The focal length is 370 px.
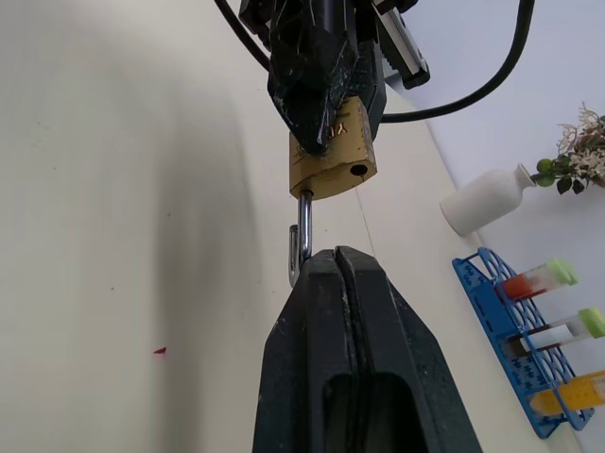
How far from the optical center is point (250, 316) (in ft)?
0.752

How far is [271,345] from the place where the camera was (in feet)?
0.216

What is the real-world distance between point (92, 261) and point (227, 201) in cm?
10.8

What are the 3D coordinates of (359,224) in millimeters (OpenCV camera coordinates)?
(65, 1, 397)

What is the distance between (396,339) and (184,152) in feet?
0.765

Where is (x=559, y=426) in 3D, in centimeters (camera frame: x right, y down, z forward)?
(36.4, 28.5, 51.0)

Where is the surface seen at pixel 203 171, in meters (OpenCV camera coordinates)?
(-0.068, -0.038, 0.266)

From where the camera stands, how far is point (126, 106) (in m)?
0.245

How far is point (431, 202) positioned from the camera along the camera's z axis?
24.70 inches

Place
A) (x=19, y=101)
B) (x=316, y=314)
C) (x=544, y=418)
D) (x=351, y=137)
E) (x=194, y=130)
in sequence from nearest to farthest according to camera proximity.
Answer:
(x=316, y=314) < (x=351, y=137) < (x=19, y=101) < (x=194, y=130) < (x=544, y=418)

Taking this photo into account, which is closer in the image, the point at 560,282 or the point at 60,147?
the point at 60,147

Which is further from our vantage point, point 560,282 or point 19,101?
point 560,282

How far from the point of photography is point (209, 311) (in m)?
0.210

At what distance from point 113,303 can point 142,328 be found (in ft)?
0.060

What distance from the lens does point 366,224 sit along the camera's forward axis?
16.11 inches

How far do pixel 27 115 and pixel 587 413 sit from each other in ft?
2.177

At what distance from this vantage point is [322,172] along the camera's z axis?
104mm

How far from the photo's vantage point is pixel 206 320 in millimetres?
206

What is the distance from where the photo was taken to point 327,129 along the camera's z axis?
0.102 metres

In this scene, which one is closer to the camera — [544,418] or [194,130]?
[194,130]

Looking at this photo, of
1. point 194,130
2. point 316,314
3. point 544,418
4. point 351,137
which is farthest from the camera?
point 544,418

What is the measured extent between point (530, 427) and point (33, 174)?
0.568 metres

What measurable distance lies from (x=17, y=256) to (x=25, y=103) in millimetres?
92
